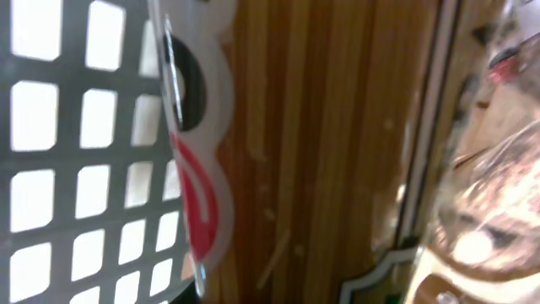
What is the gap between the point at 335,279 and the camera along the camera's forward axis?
0.058m

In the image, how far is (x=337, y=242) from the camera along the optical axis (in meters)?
0.056

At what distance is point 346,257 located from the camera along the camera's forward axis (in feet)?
0.188
